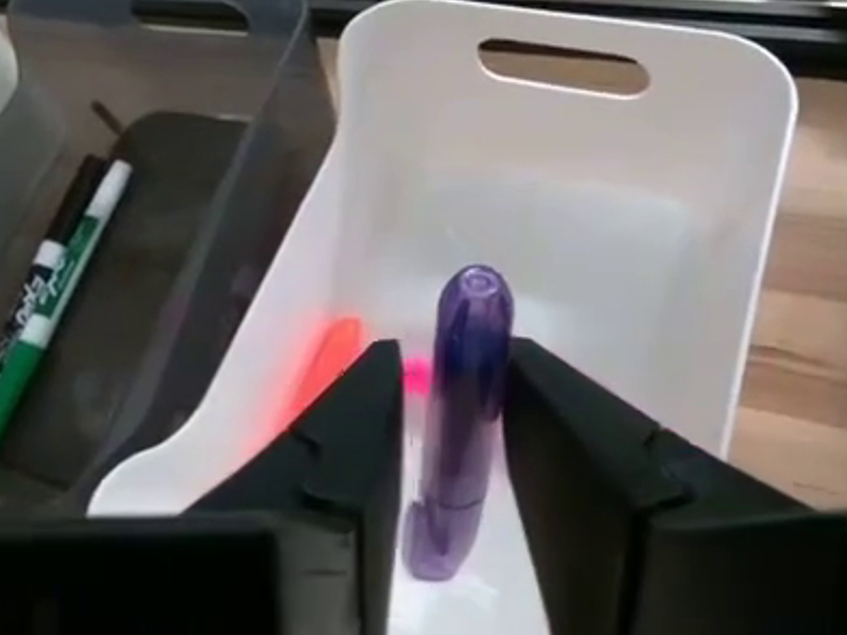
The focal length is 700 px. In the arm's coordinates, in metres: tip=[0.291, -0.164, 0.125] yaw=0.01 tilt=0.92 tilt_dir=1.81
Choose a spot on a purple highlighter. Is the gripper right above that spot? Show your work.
Purple highlighter: at (444, 515)
Where the gripper would land: (458, 364)
Offset right in the image ≈ -0.007 m
Offset up in the image ≈ -0.019 m
Image right, in the arm's axes = (cos(yaw), sin(yaw)) = (cos(0.01), sin(0.01)) = (1.000, 0.010)
Image up, in the arm's axes = (-sin(yaw), cos(yaw)) = (-0.010, 1.000)
Move = offset right × image right + offset up × image up = -0.007 × (1.000, 0.010) + (-0.019) × (-0.010, 1.000) = (-0.007, -0.019) m
Goal = tip + move = (0.291, -0.164) + (-0.007, -0.019) = (0.284, -0.183) m
Length of the move = √((-0.007)² + (-0.019)²) = 0.02025 m
Lined up (within 0.02 m)? 0.02025 ≥ 0.02, so no
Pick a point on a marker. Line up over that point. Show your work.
Marker: at (35, 340)
Where the gripper would land: (458, 364)
Offset right in the image ≈ -0.197 m
Offset up in the image ≈ 0.070 m
Image right, in the arm's axes = (cos(yaw), sin(yaw)) = (cos(0.01), sin(0.01)) = (1.000, 0.010)
Image up, in the arm's axes = (-sin(yaw), cos(yaw)) = (-0.010, 1.000)
Move = offset right × image right + offset up × image up = -0.197 × (1.000, 0.010) + 0.070 × (-0.010, 1.000) = (-0.198, 0.068) m
Goal = tip + move = (0.291, -0.164) + (-0.198, 0.068) = (0.093, -0.096) m
Length of the move = √((-0.198)² + 0.068²) = 0.209 m
Lined up already (within 0.02 m)? 0.209 ≥ 0.02, so no
